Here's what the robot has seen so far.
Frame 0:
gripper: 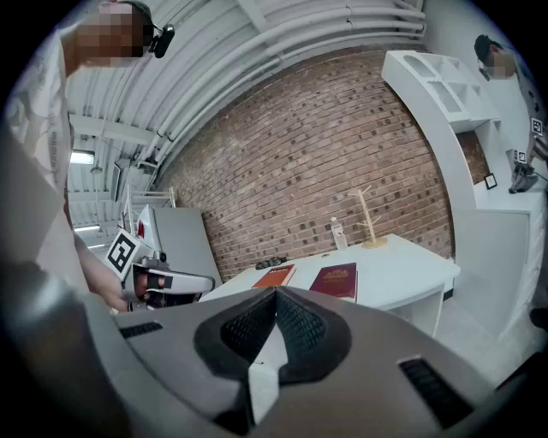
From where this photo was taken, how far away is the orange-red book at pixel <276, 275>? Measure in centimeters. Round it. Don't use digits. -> sixty-seven centimetres
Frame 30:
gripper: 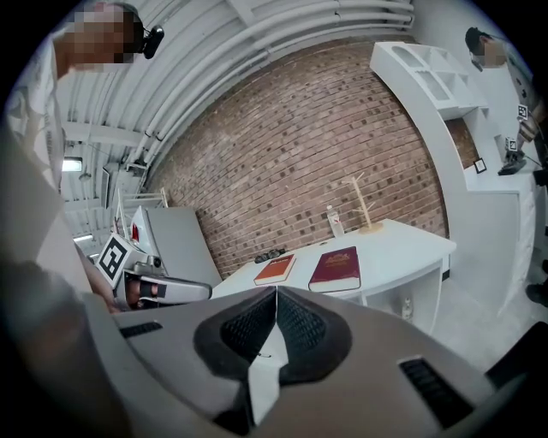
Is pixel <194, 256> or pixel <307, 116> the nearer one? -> pixel <307, 116>
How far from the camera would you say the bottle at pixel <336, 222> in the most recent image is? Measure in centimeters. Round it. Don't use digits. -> eighty centimetres
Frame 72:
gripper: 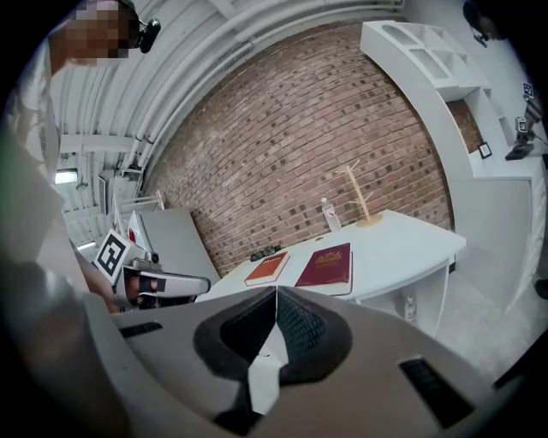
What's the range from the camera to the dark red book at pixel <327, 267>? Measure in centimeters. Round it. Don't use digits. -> thirty-seven centimetres
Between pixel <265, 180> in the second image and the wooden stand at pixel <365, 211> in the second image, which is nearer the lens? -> the wooden stand at pixel <365, 211> in the second image
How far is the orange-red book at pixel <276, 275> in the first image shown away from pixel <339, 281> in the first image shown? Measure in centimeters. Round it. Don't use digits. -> thirty-six centimetres
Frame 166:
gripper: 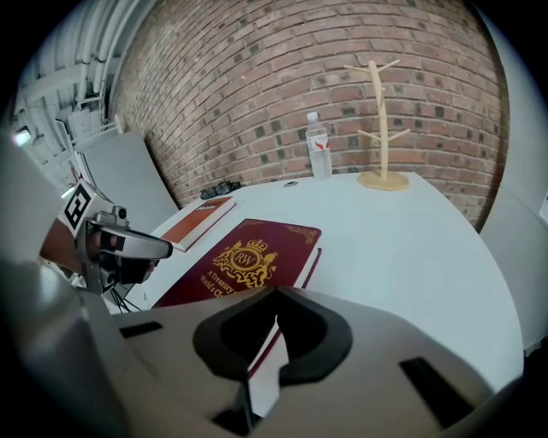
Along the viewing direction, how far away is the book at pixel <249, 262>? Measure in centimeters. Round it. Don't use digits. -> sixteen centimetres
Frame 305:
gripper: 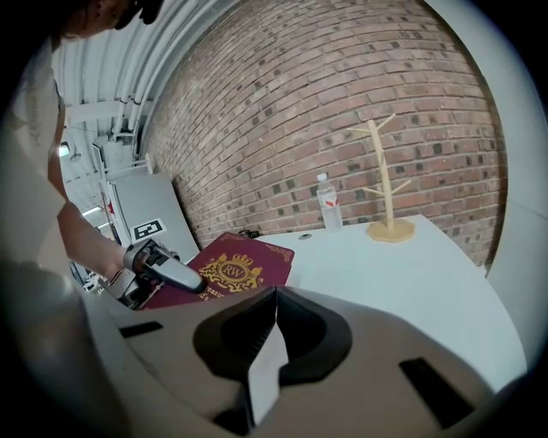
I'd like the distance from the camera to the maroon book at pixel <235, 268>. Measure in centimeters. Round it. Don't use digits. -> nineteen centimetres
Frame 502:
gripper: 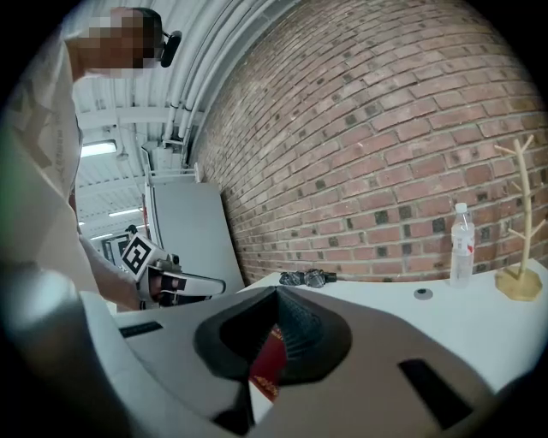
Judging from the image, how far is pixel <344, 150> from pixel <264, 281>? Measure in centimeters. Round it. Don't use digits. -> seventy-two centimetres
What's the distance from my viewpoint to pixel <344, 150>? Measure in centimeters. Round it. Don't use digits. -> thirty-nine centimetres
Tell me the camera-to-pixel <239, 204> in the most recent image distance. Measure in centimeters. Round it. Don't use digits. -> ninety-five centimetres
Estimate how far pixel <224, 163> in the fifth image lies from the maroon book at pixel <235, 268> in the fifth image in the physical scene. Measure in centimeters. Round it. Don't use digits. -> seventy-two centimetres
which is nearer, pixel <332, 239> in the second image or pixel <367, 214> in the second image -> pixel <367, 214> in the second image
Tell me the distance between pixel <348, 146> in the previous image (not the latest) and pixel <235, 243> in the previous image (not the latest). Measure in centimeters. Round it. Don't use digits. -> fifty-one centimetres
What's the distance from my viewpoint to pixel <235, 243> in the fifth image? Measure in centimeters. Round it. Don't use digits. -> twenty-three centimetres
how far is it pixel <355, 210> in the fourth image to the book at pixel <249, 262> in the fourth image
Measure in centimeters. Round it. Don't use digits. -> twenty-four centimetres
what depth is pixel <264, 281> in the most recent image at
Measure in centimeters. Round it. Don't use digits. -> sixty-nine centimetres
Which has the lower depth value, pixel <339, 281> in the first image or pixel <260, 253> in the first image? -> pixel <339, 281> in the first image
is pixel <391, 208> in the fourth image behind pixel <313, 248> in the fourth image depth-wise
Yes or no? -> yes
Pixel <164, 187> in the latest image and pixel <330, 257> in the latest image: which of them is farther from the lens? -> pixel <164, 187> in the latest image
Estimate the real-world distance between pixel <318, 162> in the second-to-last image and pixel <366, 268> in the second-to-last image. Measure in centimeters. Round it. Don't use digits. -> forty-two centimetres
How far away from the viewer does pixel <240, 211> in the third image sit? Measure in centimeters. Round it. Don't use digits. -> one hundred eight centimetres
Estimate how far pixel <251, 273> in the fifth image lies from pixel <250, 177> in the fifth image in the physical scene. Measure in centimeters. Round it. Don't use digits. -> fifty-eight centimetres
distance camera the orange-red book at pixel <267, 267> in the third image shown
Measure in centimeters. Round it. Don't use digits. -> sixty-four centimetres
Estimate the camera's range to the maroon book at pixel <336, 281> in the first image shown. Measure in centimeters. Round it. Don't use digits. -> forty centimetres
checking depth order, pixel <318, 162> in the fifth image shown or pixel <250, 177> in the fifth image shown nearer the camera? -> pixel <318, 162> in the fifth image shown
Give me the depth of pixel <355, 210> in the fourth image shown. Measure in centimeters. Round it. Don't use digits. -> twenty-five centimetres
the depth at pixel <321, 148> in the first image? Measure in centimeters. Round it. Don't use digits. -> eighty-five centimetres
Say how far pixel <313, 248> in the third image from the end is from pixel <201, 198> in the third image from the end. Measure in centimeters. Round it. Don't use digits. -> seventy-seven centimetres
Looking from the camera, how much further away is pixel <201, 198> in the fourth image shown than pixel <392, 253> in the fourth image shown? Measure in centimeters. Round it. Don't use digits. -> fifty-six centimetres
